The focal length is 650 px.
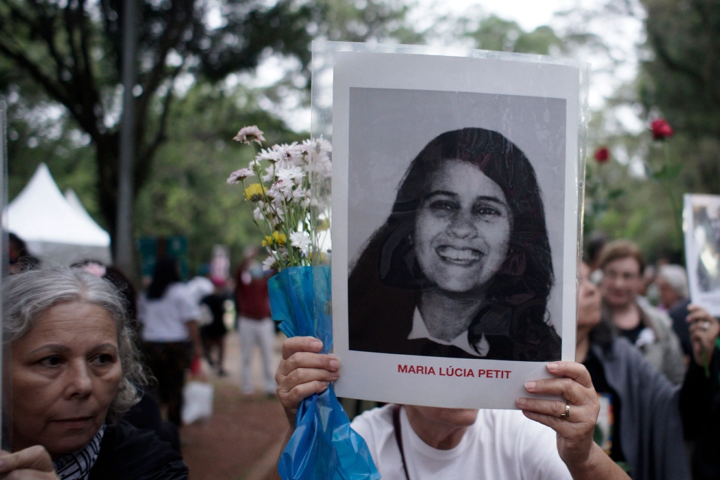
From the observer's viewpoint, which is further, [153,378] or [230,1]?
[230,1]

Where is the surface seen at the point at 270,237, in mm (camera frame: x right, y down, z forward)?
(-233, -8, 1710)

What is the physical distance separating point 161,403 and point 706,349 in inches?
224

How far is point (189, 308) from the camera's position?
7.45 m

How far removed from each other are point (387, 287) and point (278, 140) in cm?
903

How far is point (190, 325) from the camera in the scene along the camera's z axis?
7.54 metres

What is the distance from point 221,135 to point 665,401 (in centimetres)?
890

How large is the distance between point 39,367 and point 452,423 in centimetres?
114

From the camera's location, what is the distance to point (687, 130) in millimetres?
20883

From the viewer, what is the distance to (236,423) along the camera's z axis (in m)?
8.55

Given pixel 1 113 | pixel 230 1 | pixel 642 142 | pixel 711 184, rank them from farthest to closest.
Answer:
pixel 642 142, pixel 711 184, pixel 230 1, pixel 1 113

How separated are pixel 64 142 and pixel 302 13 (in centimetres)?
1397

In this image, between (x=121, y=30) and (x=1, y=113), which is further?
(x=121, y=30)

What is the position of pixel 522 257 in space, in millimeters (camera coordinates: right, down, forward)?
(376, 40, 1502)

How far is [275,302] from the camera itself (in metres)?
1.68

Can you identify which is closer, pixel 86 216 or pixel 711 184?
pixel 86 216

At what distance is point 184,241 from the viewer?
1279 cm

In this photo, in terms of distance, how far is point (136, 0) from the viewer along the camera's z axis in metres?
7.09

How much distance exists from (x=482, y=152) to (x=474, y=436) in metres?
1.03

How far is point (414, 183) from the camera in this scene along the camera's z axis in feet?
5.02

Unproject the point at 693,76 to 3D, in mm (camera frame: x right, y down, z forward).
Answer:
(10342, -5060, 19883)

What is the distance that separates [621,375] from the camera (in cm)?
306

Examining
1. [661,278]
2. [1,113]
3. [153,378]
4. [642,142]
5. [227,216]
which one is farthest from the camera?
[227,216]
